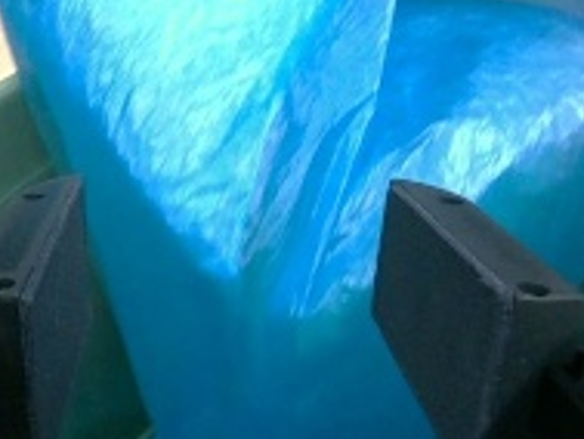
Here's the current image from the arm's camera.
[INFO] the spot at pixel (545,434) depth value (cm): 8.0
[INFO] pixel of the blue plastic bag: (245,149)
